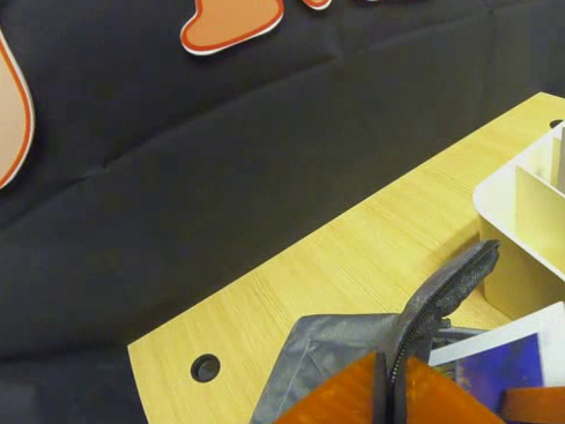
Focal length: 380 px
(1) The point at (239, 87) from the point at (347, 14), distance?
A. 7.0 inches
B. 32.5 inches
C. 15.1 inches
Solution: A.
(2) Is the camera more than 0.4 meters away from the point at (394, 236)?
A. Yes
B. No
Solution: A.
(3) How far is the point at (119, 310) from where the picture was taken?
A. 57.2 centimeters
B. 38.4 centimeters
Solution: A.
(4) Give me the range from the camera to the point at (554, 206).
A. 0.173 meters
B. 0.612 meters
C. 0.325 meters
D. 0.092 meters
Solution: C.
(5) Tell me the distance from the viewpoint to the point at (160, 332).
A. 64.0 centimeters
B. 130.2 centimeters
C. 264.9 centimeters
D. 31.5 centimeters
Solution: A.
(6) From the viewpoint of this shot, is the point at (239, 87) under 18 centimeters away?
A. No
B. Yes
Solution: A.
